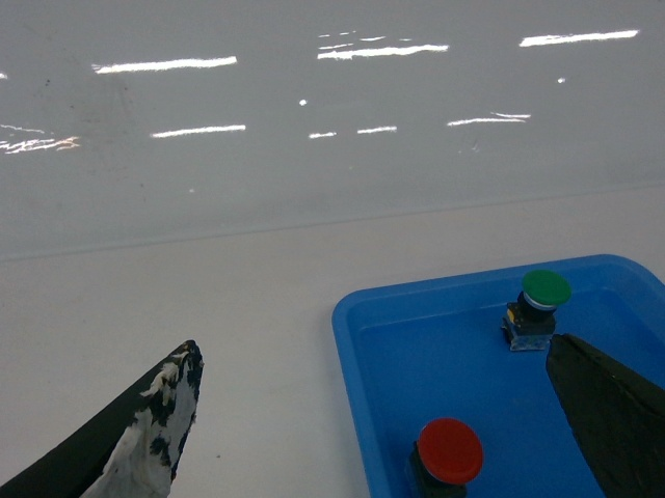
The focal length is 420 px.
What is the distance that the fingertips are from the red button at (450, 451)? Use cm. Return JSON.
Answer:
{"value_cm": 18.2}
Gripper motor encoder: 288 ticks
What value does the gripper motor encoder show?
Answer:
288 ticks
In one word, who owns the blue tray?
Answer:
Unknown
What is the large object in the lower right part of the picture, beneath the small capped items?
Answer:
A blue plastic tray
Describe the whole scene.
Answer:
A blue tray sits on a pale, flat surface, with a red-topped object and a green-topped object inside it. Dark gripper fingers reach in from the lower left and the right, the left one partly covered in worn whitish material. Behind is a smooth grey surface with bright streaks of reflected light.
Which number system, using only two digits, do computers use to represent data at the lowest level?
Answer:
Binary
